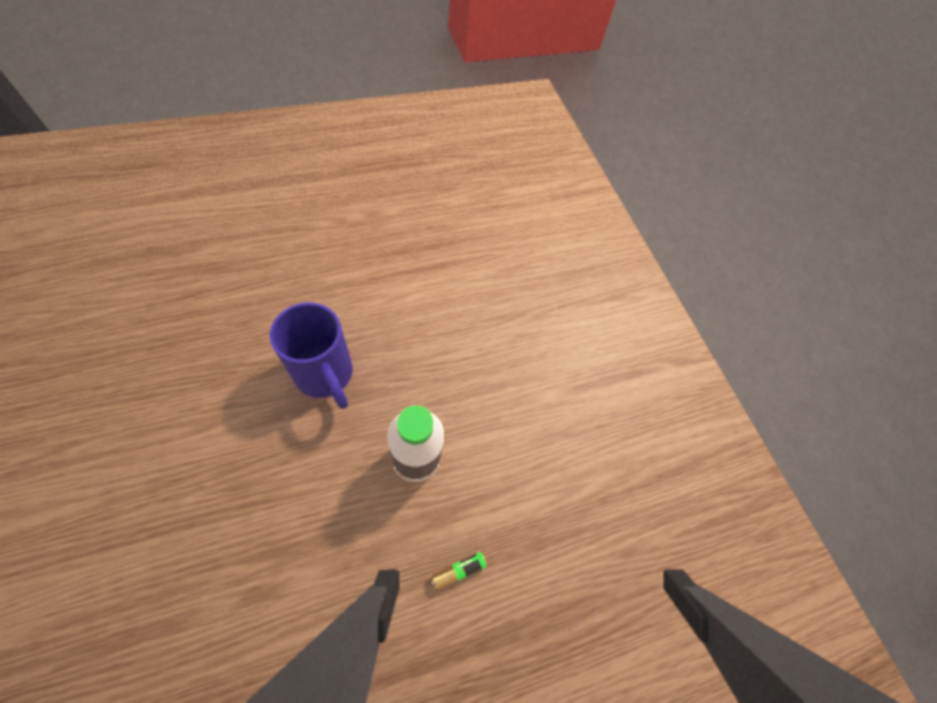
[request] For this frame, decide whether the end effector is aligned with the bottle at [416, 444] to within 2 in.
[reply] no
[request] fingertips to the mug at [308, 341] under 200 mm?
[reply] no
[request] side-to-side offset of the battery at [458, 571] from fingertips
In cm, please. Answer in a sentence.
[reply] The sideways correction needed to align the end effector with the battery at [458, 571] is 3.4 cm left.
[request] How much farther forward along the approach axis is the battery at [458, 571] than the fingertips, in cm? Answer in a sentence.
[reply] Along where the gripper points, the separation between its tips and the battery at [458, 571] is 24.1 cm.
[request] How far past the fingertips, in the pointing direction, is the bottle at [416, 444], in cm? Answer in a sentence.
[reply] The forward offset of the bottle at [416, 444] from the gripper's fingertips along the gripper's pointing direction is 21.0 cm.
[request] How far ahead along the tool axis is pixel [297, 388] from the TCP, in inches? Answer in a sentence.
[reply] Only counting the approach direction, pixel [297, 388] is forward of the fingertip plane by 13.0 in.
